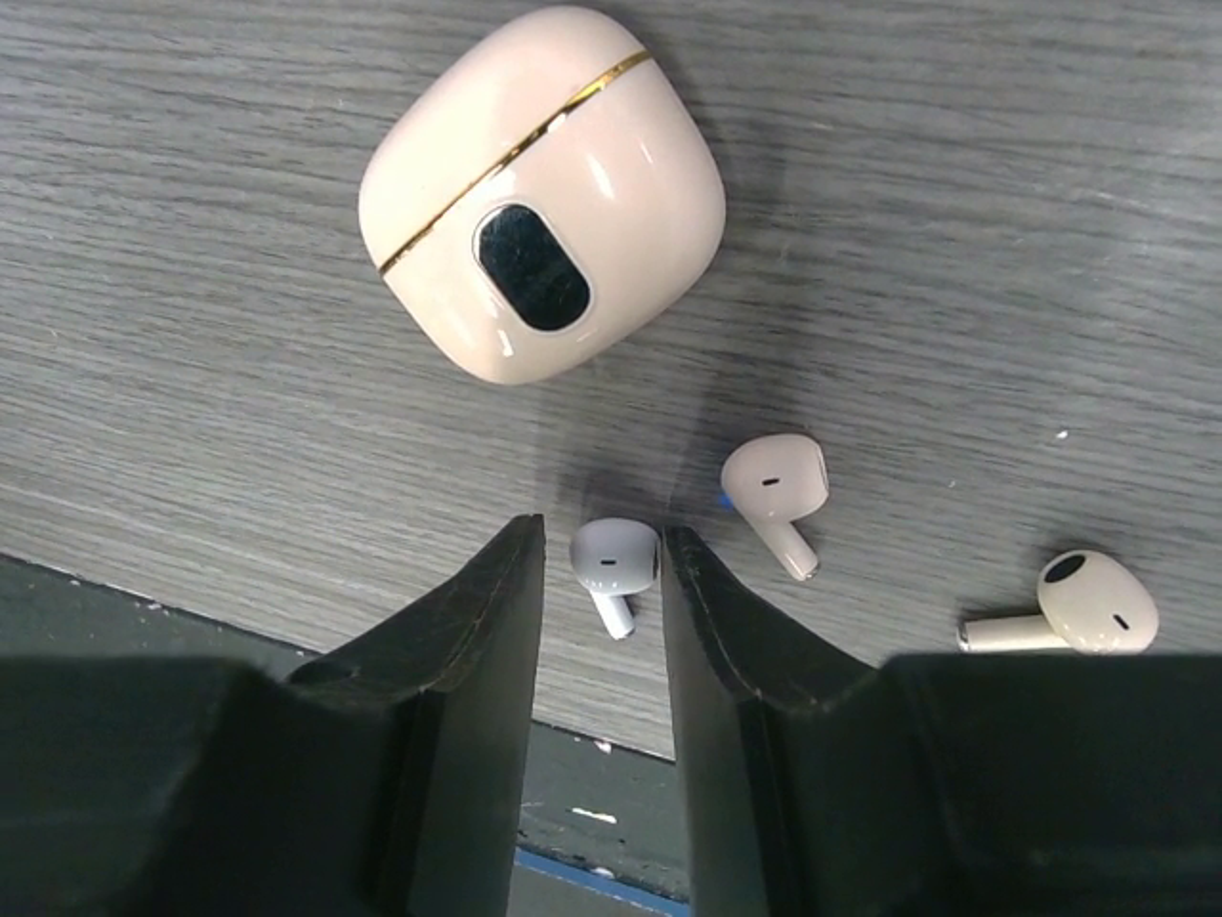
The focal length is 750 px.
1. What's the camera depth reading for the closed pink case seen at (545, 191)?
9.8 cm
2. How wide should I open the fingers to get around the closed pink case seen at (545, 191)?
5.0 cm
